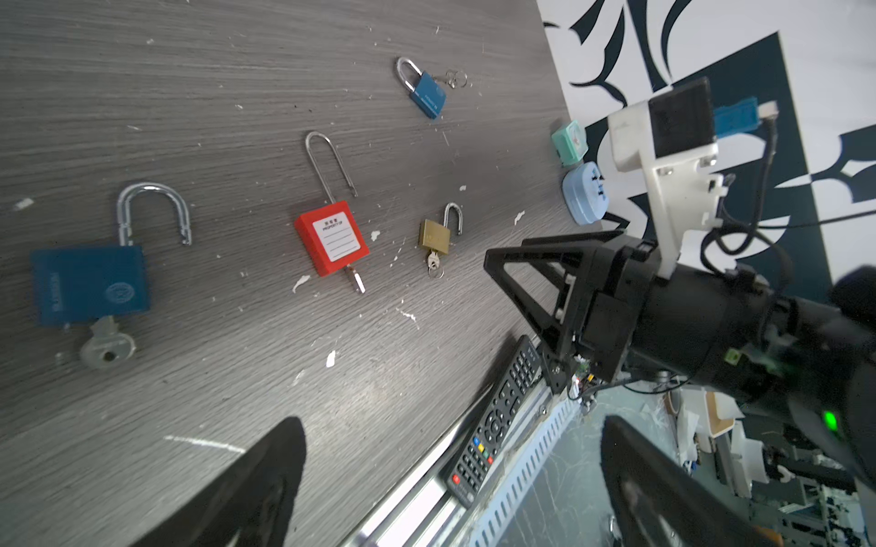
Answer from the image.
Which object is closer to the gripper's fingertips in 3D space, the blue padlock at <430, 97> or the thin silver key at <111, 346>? the thin silver key
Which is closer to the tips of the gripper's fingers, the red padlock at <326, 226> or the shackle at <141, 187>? the red padlock
